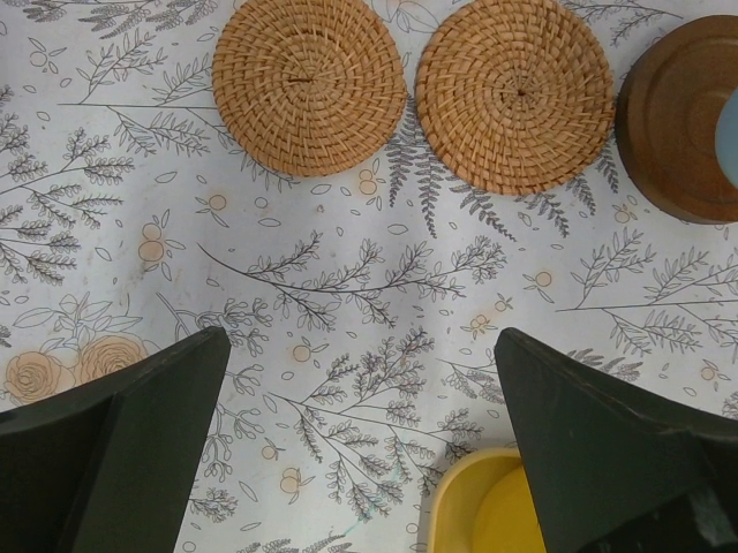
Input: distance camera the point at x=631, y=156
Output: ~0.235m
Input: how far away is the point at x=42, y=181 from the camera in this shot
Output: ~0.226m
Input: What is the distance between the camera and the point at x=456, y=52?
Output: ~0.232m
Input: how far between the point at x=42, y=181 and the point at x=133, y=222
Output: ~0.050m
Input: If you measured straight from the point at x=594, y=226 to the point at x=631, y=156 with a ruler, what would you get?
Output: ~0.041m
